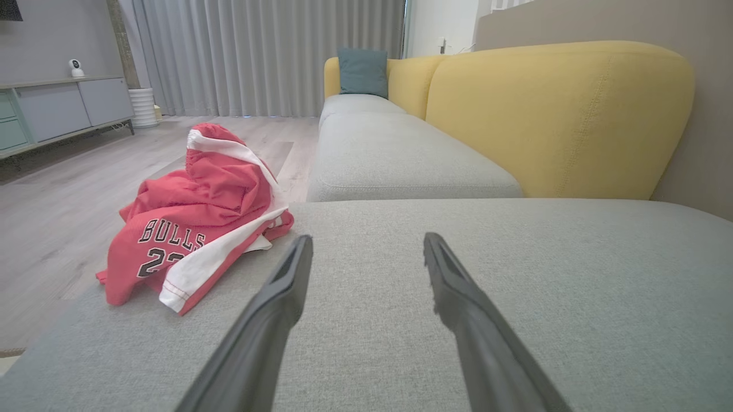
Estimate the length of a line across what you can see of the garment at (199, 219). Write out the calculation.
True span ≈ 20.7 cm
Opposite edges: (112, 304), (260, 160)
Span in pixels = √((260 − 112)² + (304 − 160)²) = 206 px
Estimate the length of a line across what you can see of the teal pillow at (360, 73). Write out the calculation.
True span ≈ 42.3 cm
Opposite edges: (340, 73), (385, 73)
Span in pixels = 385 − 340 = 45 px
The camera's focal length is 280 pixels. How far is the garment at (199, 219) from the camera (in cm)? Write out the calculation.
Depth = focal length × true span ÷ span in pixels = 280 × 20.7 ÷ 206 = 28.1 cm
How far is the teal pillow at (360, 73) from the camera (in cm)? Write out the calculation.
Depth = focal length × true span ÷ span in pixels = 280 × 42.3 ÷ 45 = 263.2 cm
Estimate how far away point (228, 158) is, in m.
0.31
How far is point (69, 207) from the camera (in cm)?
121.6
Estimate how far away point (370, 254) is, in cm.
34.1
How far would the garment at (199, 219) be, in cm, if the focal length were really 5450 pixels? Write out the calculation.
Depth = focal length × true span ÷ span in pixels = 5450 × 20.7 ÷ 206 = 547.6 cm
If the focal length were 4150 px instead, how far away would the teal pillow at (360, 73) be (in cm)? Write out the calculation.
Depth = focal length × true span ÷ span in pixels = 4150 × 42.3 ÷ 45 = 3901.0 cm
